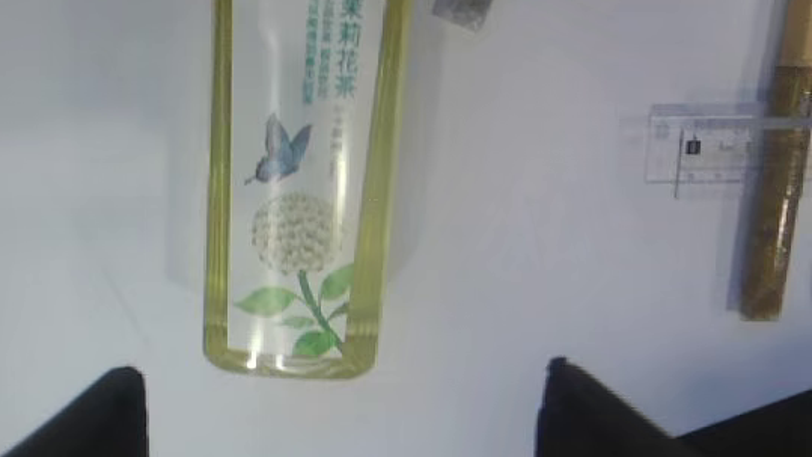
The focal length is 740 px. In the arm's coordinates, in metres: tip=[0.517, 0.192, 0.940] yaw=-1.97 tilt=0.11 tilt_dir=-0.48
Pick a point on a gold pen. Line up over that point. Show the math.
Gold pen: at (775, 156)
Going straight down, the gripper lands at: (336, 237)
Offset right in the picture ≈ 0.163 m
Offset up in the picture ≈ 0.017 m
Picture right, in the arm's axes = (cos(yaw), sin(yaw)) = (cos(-1.97), sin(-1.97)) = (-0.389, -0.921)
Picture up, in the arm's axes = (-sin(yaw), cos(yaw)) = (0.921, -0.389)
Move = offset right × picture right + offset up × picture up = 0.163 × (-0.389, -0.921) + 0.017 × (0.921, -0.389) = (-0.048, -0.157) m
New position = tip + move = (0.517, 0.192) + (-0.048, -0.157) = (0.469, 0.035) m
Length of the move = √((-0.048)² + (-0.157)²) = 0.164 m
Lined up before moving (within 0.02 m)? 0.164 ≥ 0.02, so no
